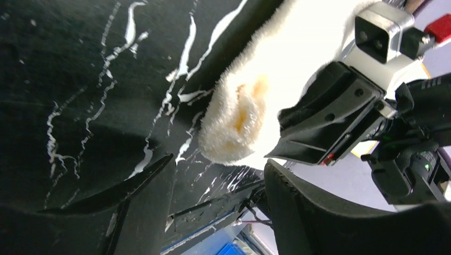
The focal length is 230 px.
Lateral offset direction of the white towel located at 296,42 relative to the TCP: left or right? right
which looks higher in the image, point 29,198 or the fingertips the fingertips
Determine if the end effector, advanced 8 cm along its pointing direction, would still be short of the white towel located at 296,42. no
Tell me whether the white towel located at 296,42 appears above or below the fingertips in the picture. above
